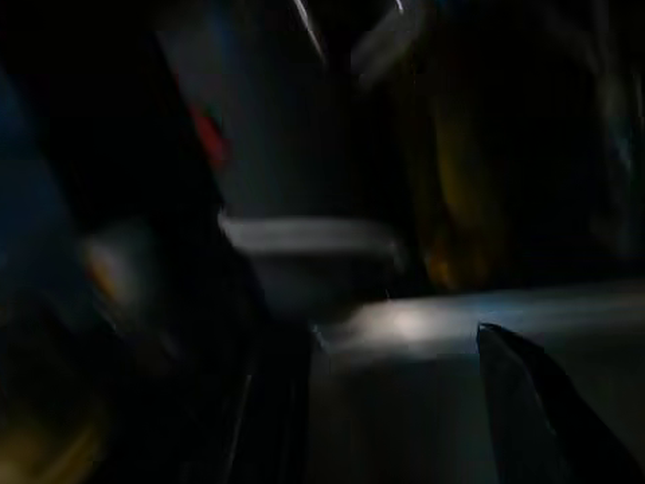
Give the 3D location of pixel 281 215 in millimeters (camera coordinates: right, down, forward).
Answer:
(-29, -18, 392)

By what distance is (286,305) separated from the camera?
424 mm

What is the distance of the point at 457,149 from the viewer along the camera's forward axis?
0.371 meters

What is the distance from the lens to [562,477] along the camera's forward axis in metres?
0.067

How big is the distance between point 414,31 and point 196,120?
0.164 m

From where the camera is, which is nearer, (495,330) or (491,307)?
(495,330)

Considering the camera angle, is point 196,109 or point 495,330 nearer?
point 495,330

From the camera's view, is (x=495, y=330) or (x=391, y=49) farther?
(x=391, y=49)

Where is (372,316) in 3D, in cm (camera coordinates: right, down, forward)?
(3.7, 5.5, 40.0)

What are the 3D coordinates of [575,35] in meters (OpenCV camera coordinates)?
(0.161, -0.131, 0.342)

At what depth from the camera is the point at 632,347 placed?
1.048 feet

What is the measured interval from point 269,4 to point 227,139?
9.3cm

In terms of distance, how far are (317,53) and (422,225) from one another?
0.140 meters

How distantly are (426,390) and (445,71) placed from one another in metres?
0.218

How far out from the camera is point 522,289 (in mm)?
364

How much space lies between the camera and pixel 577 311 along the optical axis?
337 millimetres

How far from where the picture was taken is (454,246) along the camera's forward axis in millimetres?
388

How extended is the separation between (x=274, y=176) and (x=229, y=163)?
0.035 m

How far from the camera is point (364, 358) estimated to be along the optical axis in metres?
0.385

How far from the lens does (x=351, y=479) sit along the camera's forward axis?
39.2 centimetres

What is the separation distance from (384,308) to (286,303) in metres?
0.077
